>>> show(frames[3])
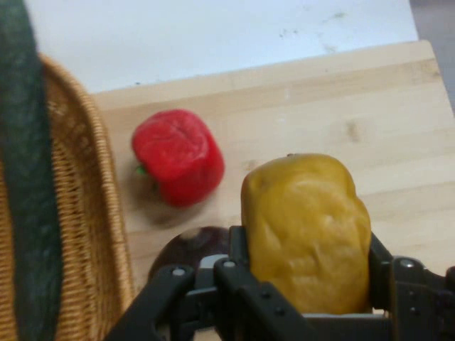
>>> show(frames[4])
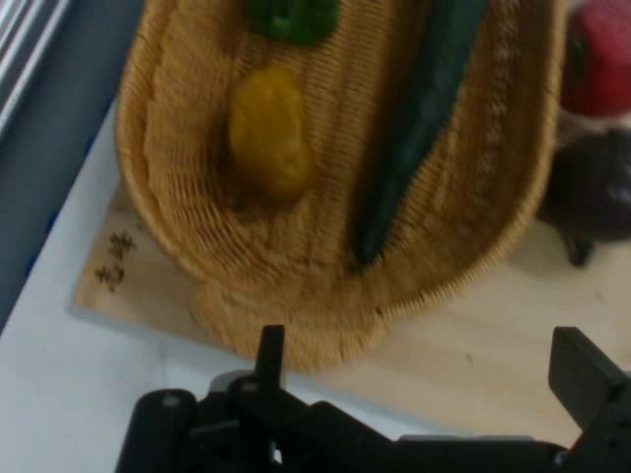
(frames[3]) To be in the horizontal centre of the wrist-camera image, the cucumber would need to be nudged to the right.
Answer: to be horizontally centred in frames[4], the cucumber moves left.
